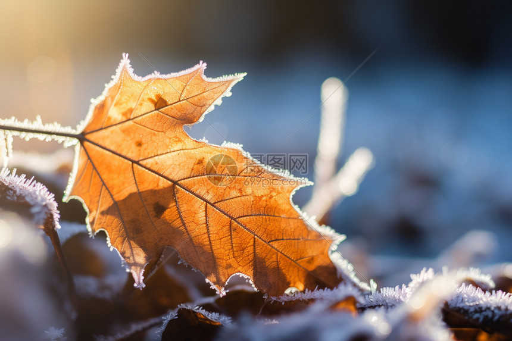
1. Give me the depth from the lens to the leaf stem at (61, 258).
~10.4cm
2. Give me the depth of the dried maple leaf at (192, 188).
~11.3cm
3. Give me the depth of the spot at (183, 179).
~11.3cm
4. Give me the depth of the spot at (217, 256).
~11.0cm
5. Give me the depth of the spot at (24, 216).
~9.3cm
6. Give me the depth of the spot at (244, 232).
~11.1cm
